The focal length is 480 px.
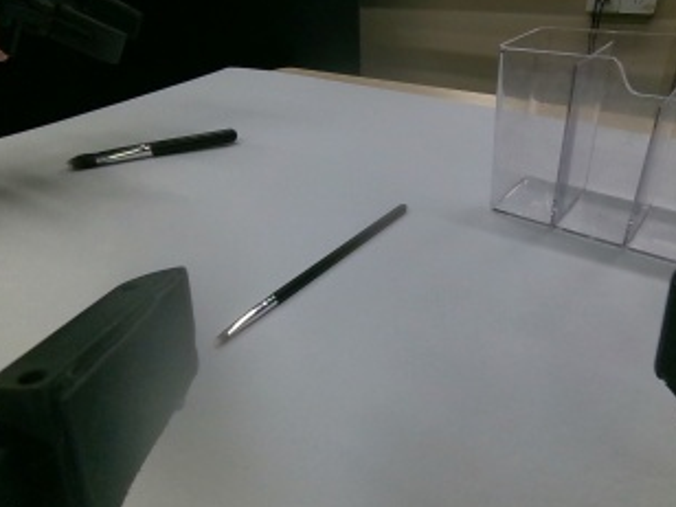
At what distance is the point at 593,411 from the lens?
174 millimetres

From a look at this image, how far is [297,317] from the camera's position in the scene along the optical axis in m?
0.242

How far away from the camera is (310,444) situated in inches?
7.18

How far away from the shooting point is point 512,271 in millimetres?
248

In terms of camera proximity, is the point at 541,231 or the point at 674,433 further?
the point at 541,231

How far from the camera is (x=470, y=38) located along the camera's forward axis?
4.948ft

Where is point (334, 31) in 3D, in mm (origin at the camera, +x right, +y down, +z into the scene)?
(-6, -613, 1315)

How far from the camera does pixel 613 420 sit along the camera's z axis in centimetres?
17.0

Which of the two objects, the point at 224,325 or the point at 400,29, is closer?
the point at 224,325

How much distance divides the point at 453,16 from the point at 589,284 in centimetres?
152.0

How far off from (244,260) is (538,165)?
0.590 ft

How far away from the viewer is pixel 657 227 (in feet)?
0.762

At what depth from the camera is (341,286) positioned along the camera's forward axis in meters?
0.257

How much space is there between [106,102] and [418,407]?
0.890 metres

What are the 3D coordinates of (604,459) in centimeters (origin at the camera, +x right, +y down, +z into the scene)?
(9.3, 7.2, 15.8)

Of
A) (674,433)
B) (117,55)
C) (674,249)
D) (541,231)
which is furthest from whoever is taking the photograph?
(117,55)

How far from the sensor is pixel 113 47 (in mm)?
348

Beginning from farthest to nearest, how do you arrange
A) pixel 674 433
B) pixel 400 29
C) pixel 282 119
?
pixel 400 29, pixel 282 119, pixel 674 433

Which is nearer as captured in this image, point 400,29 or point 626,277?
point 626,277

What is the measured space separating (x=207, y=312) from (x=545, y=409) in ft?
0.552

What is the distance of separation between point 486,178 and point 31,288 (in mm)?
297

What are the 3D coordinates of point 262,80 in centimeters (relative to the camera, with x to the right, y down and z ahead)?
(-9.5, -22.2, 61.8)

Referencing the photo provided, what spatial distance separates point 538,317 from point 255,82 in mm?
507
